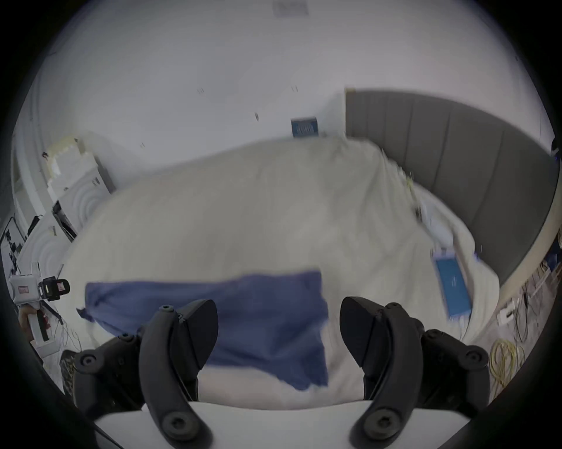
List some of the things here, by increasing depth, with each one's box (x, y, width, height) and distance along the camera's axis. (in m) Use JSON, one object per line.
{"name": "blue cloth", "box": [78, 271, 250, 119], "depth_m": 0.221}
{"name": "small dark blue box", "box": [291, 118, 27, 19], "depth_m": 1.022}

